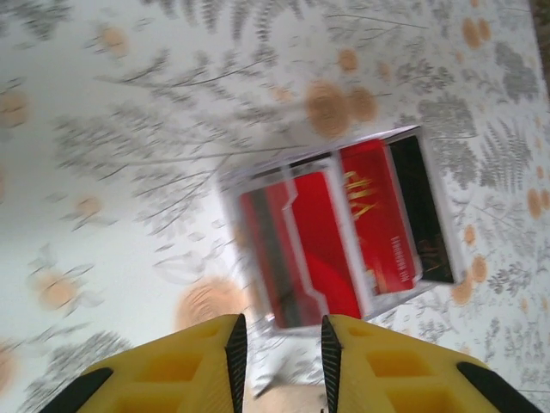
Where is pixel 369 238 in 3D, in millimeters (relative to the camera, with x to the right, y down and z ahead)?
(55, 19, 201)

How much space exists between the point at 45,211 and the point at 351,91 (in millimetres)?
233

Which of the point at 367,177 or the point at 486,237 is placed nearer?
the point at 367,177

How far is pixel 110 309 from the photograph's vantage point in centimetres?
16.5

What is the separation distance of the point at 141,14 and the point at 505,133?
1.449ft

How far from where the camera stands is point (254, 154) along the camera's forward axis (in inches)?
8.70

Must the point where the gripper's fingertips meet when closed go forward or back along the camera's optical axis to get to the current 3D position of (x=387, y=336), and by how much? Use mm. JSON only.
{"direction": "back", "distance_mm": 20}

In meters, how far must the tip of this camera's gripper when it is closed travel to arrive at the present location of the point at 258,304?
0.119

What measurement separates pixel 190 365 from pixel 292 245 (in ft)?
0.405

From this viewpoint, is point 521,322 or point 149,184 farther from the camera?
point 521,322

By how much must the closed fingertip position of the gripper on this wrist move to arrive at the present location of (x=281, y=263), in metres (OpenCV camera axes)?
(0.000, -0.001, 0.102)

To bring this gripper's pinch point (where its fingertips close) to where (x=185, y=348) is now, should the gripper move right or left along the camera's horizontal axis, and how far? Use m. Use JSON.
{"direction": "left", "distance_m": 0.021}

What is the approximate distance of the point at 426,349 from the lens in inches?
2.66

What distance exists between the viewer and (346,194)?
202 millimetres

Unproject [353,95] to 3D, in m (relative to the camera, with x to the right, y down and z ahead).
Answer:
(0.063, -0.094, 0.280)

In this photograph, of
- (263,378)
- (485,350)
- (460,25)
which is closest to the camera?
(263,378)

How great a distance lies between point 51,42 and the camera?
0.165 m

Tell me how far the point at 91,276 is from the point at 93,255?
0.034 ft

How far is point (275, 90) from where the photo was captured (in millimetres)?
237

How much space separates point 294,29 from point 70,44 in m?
0.154

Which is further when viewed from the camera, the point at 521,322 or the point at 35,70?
the point at 521,322

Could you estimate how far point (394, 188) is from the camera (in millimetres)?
198

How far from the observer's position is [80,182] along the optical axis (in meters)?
0.165

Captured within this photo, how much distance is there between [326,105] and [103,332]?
21.2cm

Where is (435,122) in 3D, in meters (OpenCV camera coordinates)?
(0.161, -0.087, 0.342)

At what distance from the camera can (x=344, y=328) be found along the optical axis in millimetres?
78

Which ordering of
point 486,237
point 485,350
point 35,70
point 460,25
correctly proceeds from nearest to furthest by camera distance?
point 35,70
point 485,350
point 486,237
point 460,25
